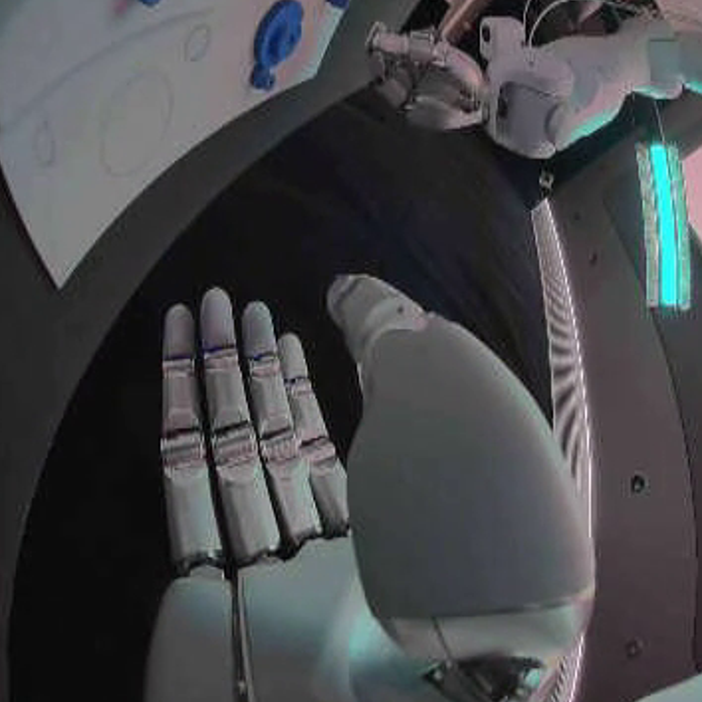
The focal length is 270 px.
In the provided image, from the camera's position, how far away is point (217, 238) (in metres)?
0.319

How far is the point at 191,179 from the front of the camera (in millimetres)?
248

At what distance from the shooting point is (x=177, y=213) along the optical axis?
258 millimetres

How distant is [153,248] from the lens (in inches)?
9.72

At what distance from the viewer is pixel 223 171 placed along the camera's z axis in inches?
11.81
